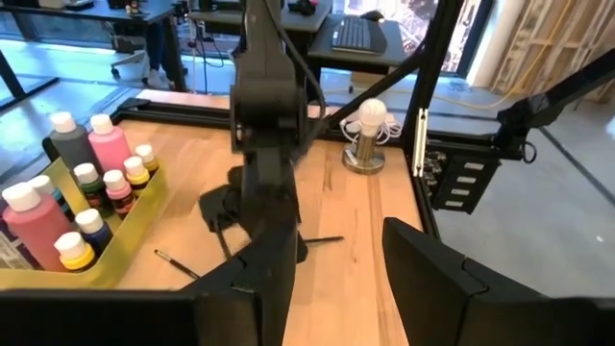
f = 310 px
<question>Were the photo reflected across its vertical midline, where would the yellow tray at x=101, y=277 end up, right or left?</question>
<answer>Right</answer>
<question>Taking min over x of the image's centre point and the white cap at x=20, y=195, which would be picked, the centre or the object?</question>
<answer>The object</answer>
